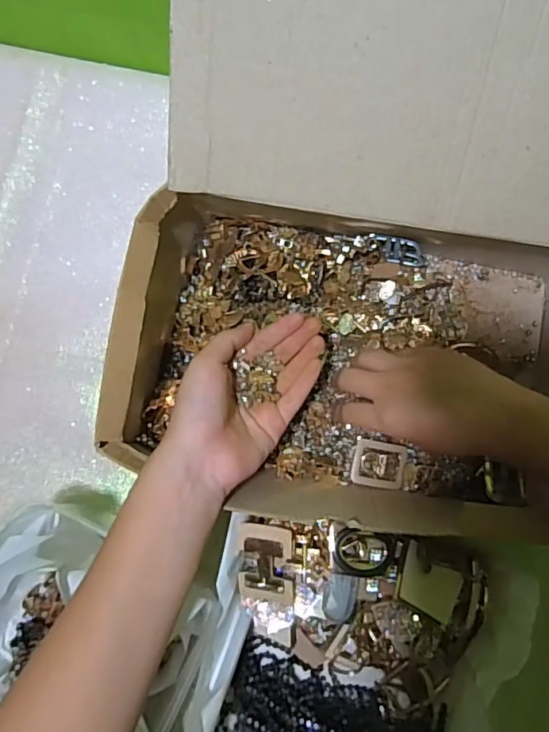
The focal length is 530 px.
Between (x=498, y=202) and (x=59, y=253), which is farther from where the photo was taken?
(x=59, y=253)

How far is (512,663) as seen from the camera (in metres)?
0.347

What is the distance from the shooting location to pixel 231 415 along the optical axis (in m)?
0.359

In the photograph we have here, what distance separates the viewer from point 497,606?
1.244ft

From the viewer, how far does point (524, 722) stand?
431 mm

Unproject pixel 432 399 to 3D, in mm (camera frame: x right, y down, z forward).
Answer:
(106, 21, 347)

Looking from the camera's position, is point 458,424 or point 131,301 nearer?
point 458,424

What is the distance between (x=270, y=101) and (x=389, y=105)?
7.8 cm

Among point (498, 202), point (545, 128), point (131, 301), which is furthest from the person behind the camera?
point (131, 301)

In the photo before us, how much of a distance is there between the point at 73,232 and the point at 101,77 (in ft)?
0.523

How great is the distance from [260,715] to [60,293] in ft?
1.200

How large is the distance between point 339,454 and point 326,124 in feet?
0.816

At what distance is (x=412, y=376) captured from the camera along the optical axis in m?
0.355

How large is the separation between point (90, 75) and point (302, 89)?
0.938 feet

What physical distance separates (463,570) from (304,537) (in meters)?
0.113

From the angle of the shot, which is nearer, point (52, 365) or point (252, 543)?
point (252, 543)

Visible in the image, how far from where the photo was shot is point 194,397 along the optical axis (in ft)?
1.121

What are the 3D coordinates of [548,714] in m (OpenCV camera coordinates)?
(0.217, 0.270, 0.428)

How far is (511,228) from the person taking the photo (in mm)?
342

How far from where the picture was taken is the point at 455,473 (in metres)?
0.429

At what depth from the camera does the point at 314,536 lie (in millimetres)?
375

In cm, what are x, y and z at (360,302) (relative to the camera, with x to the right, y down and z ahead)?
(7.4, -5.5, 43.9)

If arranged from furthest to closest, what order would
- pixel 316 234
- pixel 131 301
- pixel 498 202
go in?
1. pixel 316 234
2. pixel 131 301
3. pixel 498 202
